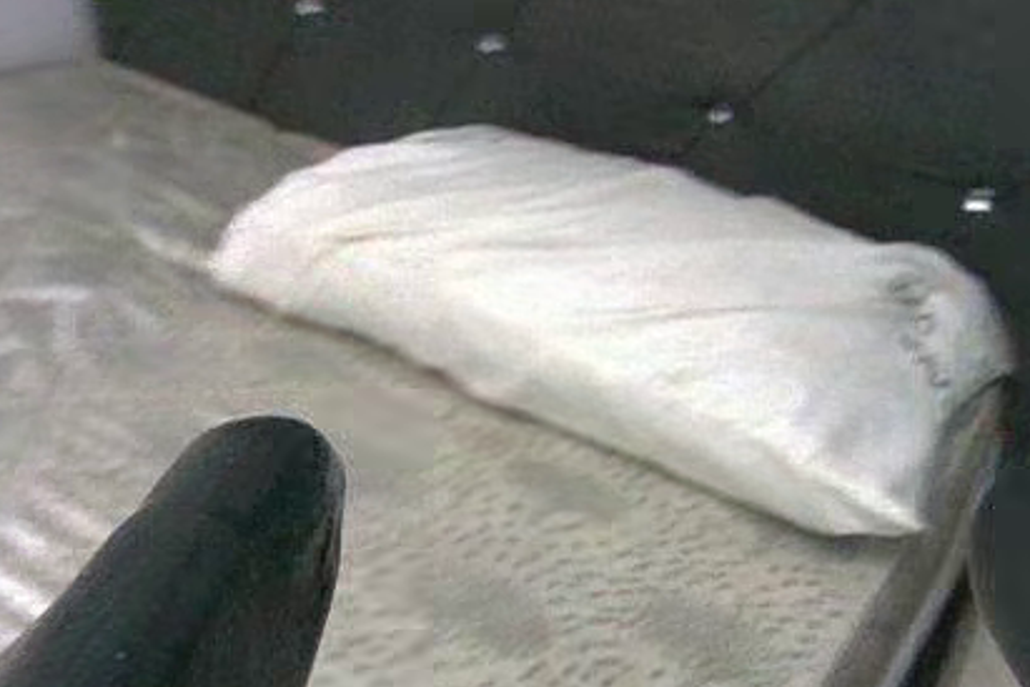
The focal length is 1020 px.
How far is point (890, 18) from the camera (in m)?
0.933
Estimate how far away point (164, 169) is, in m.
1.214
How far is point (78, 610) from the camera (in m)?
0.069
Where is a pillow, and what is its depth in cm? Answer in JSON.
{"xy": [620, 302], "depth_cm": 78.6}
